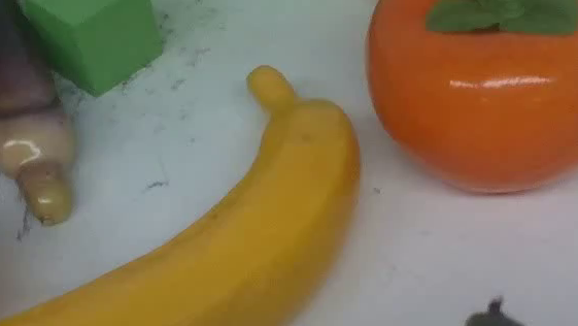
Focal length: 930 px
<question>Which is at less depth: the spot at [230, 124] or the banana @ [109, 325]?</question>
<answer>The banana @ [109, 325].</answer>
<question>how far is it the banana @ [109, 325] to the persimmon @ [505, 66]
Use mm.</question>
<answer>126 millimeters.</answer>
<question>Compared with the persimmon @ [505, 66], is the spot at [25, 133] farther from the camera?</question>
<answer>Yep.</answer>
<question>Which one is closer up, the spot at [346, 84] or the spot at [545, 235]?</question>
<answer>The spot at [545, 235].</answer>
<question>The spot at [86, 141] and the spot at [230, 124]: distance? Use mm.</question>
<answer>54 millimeters.</answer>
<question>What's the as-the-crow-flies distance from the spot at [346, 84] to the spot at [11, 296]? Use mm.</question>
<answer>142 millimeters.</answer>
<question>What is the depth value of the spot at [350, 77]? Use mm.</question>
<answer>350 millimeters.</answer>
<question>What's the camera depth reading for the spot at [11, 296]? Use mm.</question>
<answer>291 millimeters.</answer>
